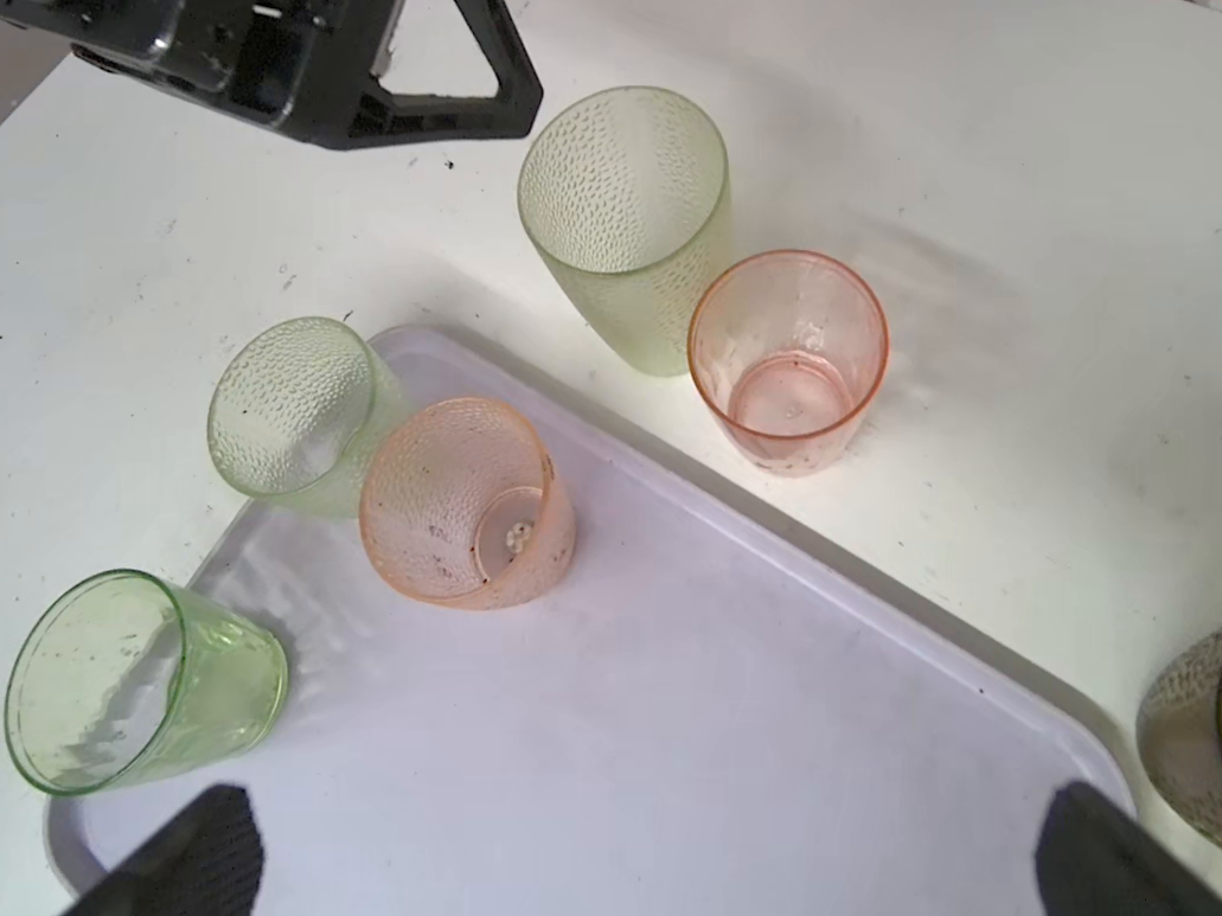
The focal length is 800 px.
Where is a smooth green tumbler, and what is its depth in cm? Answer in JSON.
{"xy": [103, 717], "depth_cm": 33.3}
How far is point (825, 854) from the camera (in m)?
0.297
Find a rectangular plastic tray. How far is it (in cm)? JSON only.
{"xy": [648, 820], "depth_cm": 31.3}
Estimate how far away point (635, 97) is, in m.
0.311
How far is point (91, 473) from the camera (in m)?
0.426
